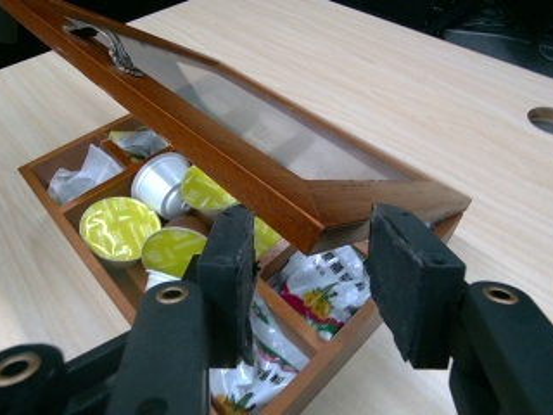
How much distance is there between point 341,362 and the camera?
21.7cm

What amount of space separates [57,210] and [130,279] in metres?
0.068

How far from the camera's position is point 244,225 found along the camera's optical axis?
0.281 feet

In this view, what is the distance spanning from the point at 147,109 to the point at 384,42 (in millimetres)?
456

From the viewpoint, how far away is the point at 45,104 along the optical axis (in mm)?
428

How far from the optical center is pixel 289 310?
0.201m

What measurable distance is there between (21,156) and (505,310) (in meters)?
0.429

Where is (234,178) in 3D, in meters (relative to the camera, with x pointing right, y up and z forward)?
(-0.011, 0.008, 0.101)

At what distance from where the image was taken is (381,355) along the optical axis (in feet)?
0.777

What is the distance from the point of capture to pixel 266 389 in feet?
0.639

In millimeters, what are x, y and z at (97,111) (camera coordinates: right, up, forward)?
(-199, 107, 417)

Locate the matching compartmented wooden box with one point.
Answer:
(76, 239)

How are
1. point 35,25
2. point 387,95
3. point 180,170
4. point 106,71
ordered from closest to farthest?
point 106,71 → point 35,25 → point 180,170 → point 387,95

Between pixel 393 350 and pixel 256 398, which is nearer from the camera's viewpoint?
pixel 256 398

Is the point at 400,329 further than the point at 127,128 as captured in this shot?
No

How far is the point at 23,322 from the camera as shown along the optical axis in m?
0.258

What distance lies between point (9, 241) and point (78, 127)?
0.148 meters

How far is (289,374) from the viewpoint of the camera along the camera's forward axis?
0.201 metres
